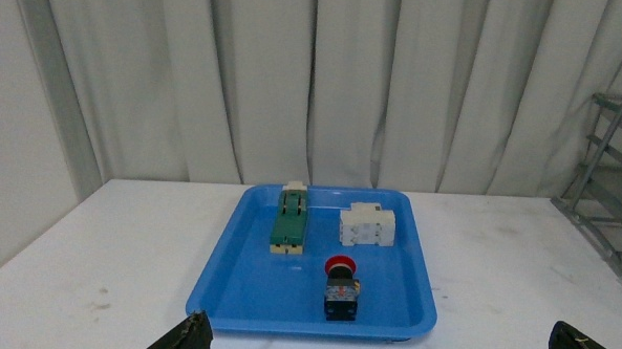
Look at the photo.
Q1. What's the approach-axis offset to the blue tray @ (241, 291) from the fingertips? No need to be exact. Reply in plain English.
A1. 0.32 m ahead.

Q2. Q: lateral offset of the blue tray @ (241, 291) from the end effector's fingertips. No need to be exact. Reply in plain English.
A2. Around 0.12 m left.

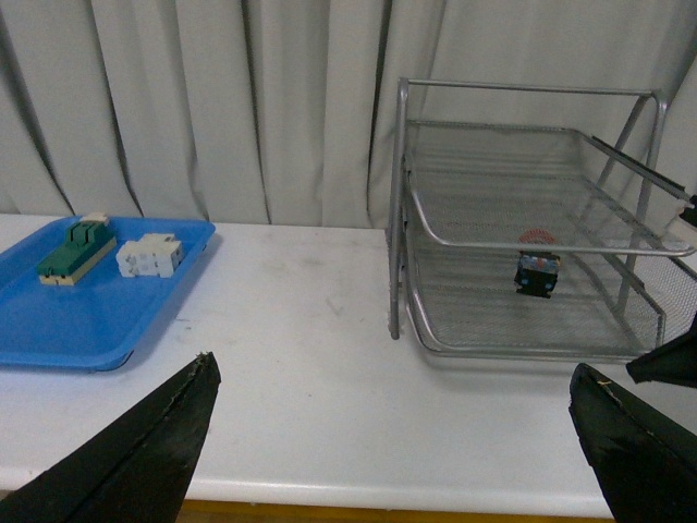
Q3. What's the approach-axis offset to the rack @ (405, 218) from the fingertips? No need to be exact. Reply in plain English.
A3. 0.36 m ahead.

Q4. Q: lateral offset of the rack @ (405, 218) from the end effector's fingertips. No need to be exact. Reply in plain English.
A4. Around 0.05 m right.

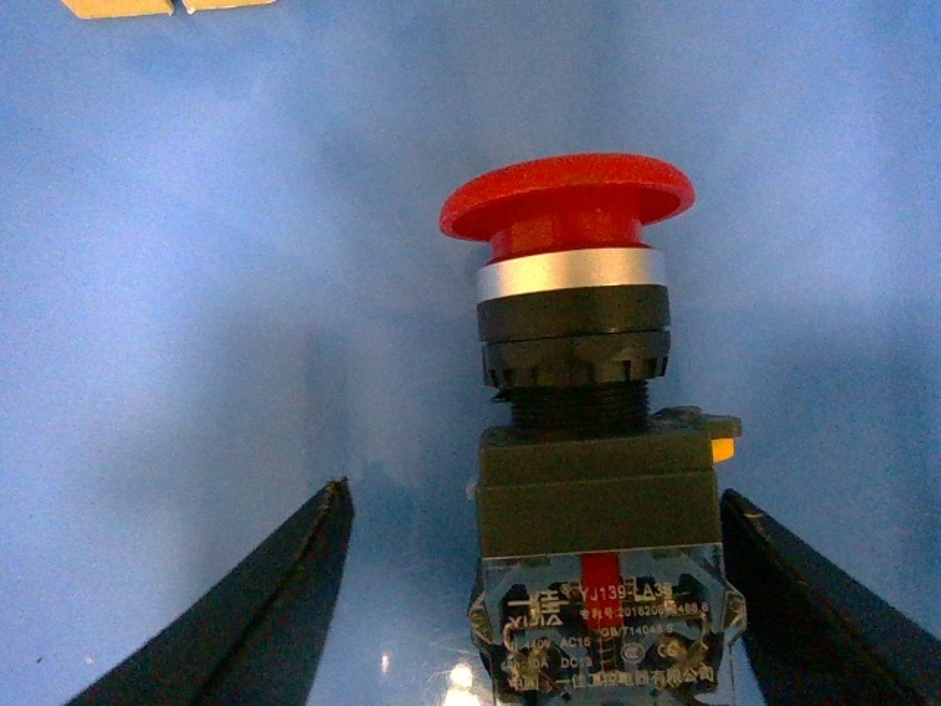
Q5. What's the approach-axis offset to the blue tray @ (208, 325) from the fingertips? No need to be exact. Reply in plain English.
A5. 0.03 m ahead.

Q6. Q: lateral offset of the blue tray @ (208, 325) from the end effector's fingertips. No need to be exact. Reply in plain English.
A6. Around 0.06 m left.

